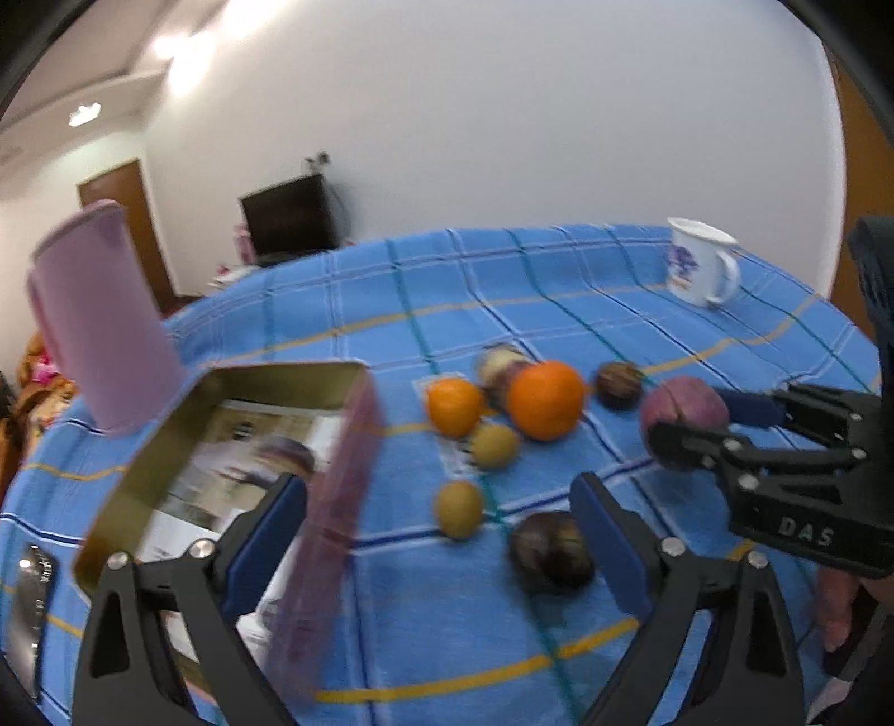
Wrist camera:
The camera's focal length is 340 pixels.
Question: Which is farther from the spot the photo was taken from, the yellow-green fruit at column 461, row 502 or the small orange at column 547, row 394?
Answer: The small orange is farther.

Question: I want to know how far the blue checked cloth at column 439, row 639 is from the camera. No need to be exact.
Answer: The blue checked cloth at column 439, row 639 sits about 11 centimeters away.

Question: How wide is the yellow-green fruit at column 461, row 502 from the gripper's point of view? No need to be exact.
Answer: It measures about 2 centimeters.

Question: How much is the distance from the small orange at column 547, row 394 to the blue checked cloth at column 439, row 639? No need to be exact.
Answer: That's roughly 13 centimeters.

